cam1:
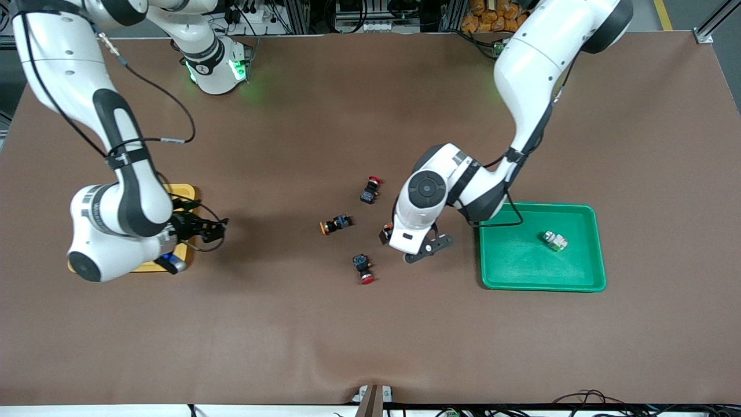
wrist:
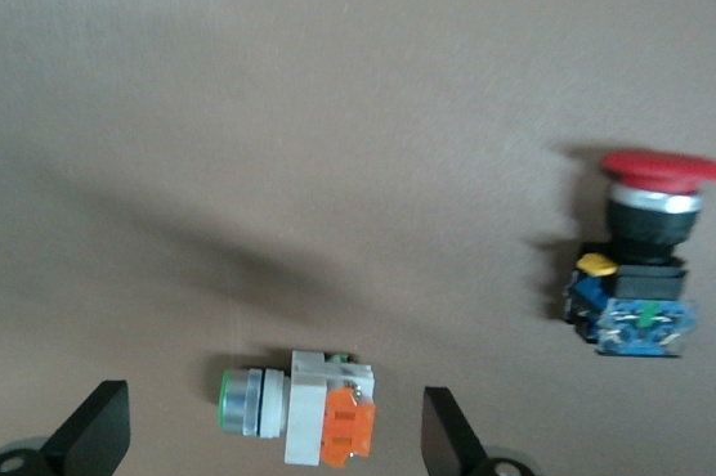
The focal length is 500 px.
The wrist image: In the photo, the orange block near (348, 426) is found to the right of the gripper.
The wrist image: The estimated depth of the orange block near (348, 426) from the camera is 7.7 inches.
